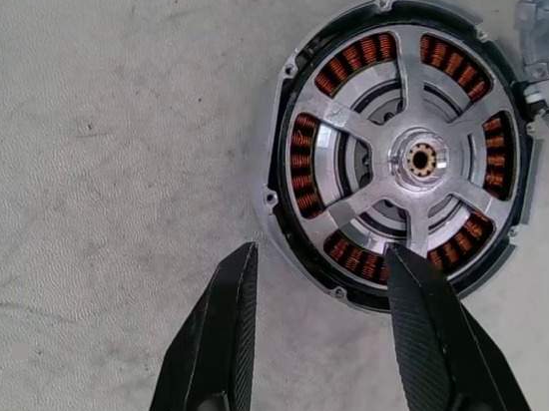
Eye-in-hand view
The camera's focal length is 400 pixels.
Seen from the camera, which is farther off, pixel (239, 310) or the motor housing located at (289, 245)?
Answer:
The more distant is the motor housing located at (289, 245).
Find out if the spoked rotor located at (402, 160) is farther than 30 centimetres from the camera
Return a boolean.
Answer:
false
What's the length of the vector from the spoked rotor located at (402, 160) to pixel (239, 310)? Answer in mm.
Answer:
That's roughly 69 millimetres.
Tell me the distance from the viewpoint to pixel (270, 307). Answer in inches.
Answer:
I'd estimate 5.3 inches.
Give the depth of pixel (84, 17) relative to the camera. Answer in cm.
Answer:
The camera is 11.4 centimetres from pixel (84, 17).
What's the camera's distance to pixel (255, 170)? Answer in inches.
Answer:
Maybe 5.1 inches.
